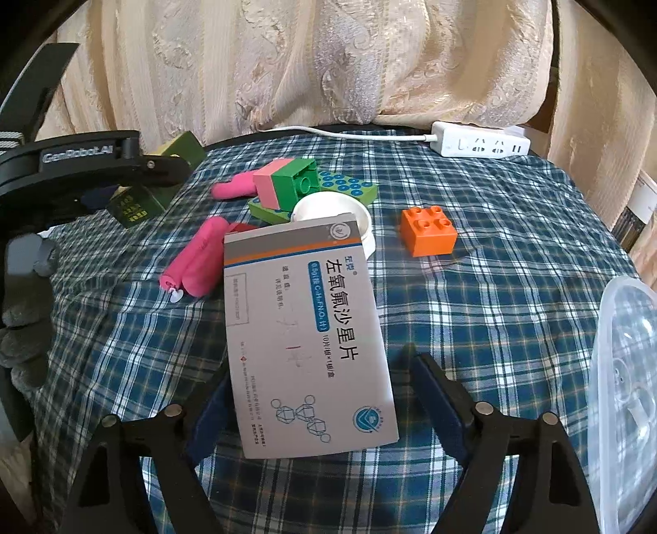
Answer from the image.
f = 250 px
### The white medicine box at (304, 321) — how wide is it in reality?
0.062 meters.

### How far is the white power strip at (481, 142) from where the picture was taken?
0.263 meters.

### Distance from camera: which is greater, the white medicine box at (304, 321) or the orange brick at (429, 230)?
The orange brick.

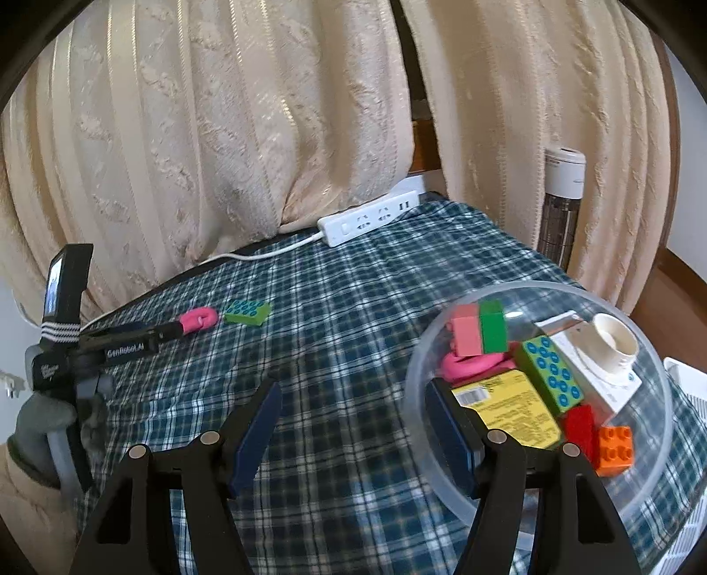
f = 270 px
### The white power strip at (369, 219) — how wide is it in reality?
0.046 meters.

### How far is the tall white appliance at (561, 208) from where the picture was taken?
0.431 meters.

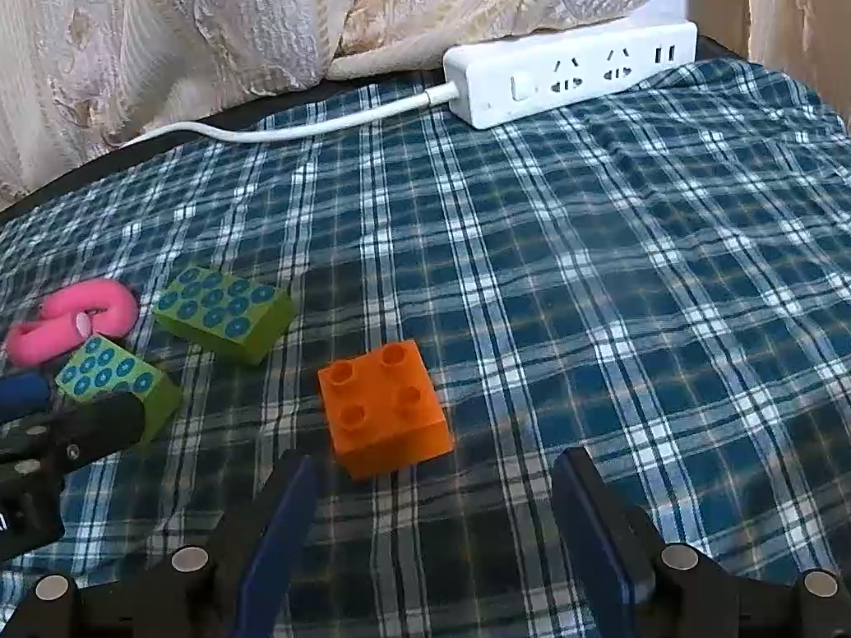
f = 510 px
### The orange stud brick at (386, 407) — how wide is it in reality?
0.032 meters.

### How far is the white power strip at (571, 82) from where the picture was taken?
0.275 meters.

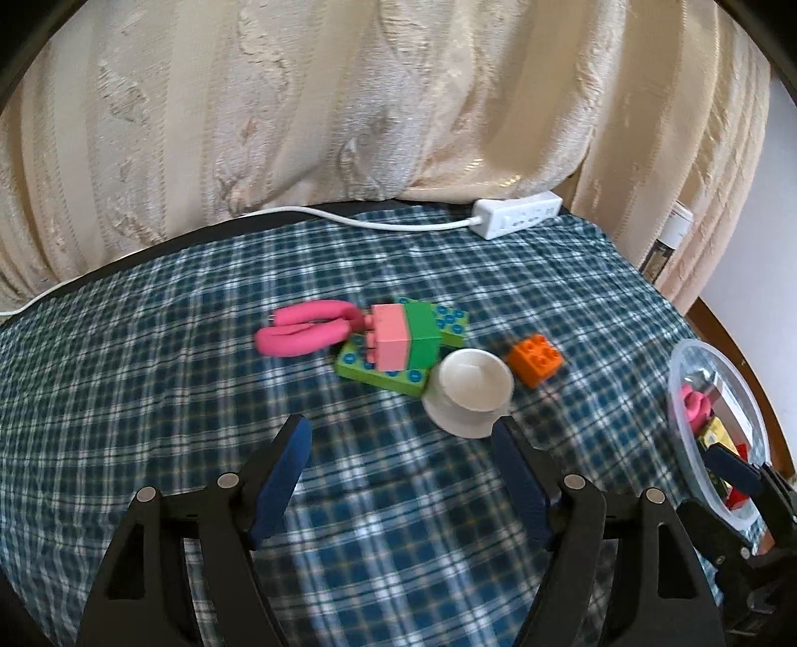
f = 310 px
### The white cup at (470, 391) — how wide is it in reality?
0.056 meters.

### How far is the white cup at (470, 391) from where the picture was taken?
0.187 meters.

